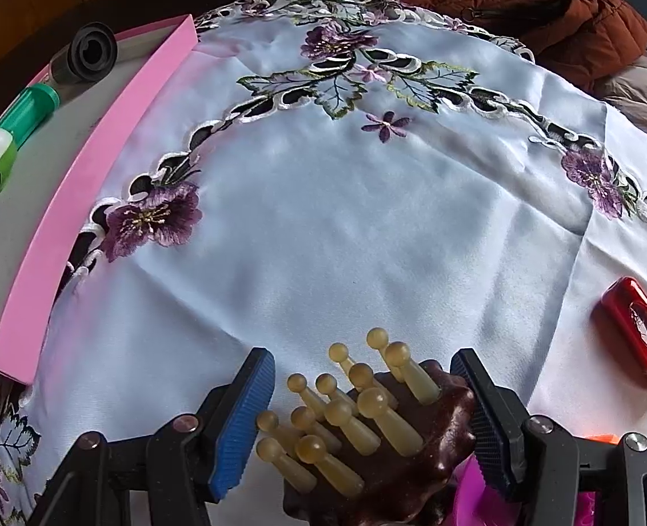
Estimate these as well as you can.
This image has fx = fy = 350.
I'm checking: point (284, 160) further than 0.4 meters from the camera?
no
Find the distance between the red oblong case seen at (644, 337) and point (124, 344). Answer in m. No need to be exact.
Looks like 0.25 meters.
At what distance from the camera does the embroidered tablecloth seen at (364, 205) appear? Answer in m. No need to be exact.
It's roughly 0.17 meters from the lens.
What distance separates point (305, 152) from the camera? Answer in m. No need to be exact.
About 0.18 meters from the camera.
